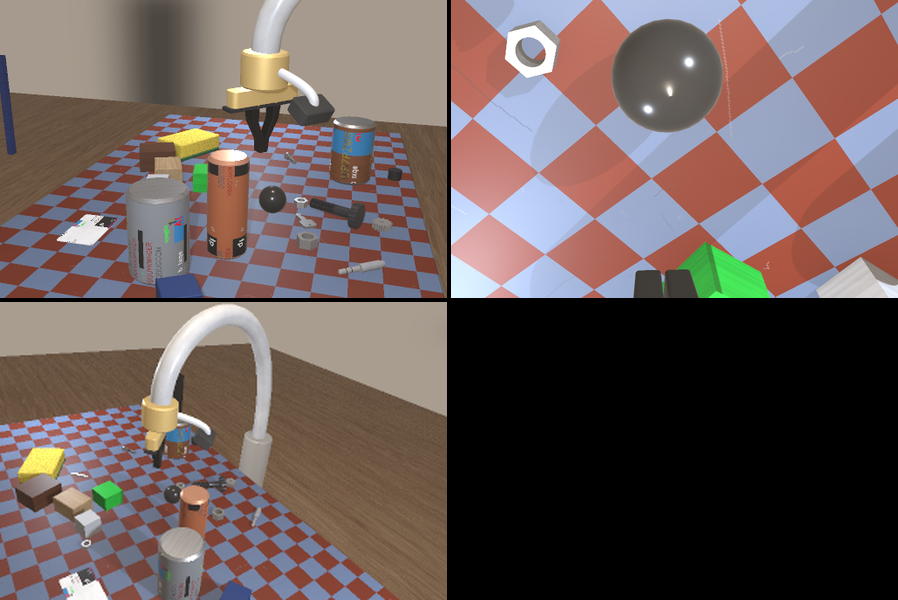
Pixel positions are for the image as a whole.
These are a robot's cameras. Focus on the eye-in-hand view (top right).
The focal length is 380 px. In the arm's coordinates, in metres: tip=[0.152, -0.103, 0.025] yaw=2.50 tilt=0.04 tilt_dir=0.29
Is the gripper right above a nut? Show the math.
Nut: pixel (522, 58)
Where the gripper would land: (650, 140)
Offset right in the image ≈ -0.055 m
Offset up in the image ≈ 0.042 m
Image right, in the arm's axes = (cos(yaw), sin(yaw)) = (cos(2.50), sin(2.50)) = (-0.801, 0.598)
Image up, in the arm's axes = (-sin(yaw), cos(yaw)) = (-0.598, -0.801)
Move = offset right × image right + offset up × image up = -0.055 × (-0.801, 0.598) + 0.042 × (-0.598, -0.801) = (0.019, -0.067) m
Target = tip + move = (0.152, -0.103) + (0.019, -0.067) = (0.171, -0.170) m
Distance to move = √(0.019² + (-0.067)²) = 0.070 m
Lined up (within 0.02 m)? 0.070 ≥ 0.02, so no
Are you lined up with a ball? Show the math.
Ball: pixel (667, 76)
Where the gripper would land: (650, 140)
Offset right in the image ≈ 0.002 m
Offset up in the image ≈ 0.048 m
Image right, in the arm's axes = (cos(yaw), sin(yaw)) = (cos(2.50), sin(2.50)) = (-0.801, 0.598)
Image up, in the arm's axes = (-sin(yaw), cos(yaw)) = (-0.598, -0.801)
Move = offset right × image right + offset up × image up = 0.002 × (-0.801, 0.598) + 0.048 × (-0.598, -0.801) = (-0.030, -0.037) m
Target = tip + move = (0.152, -0.103) + (-0.030, -0.037) = (0.122, -0.140) m
Distance to move = √((-0.030)² + (-0.037)²) = 0.048 m
Lined up (within 0.02 m)? 0.048 ≥ 0.02, so no
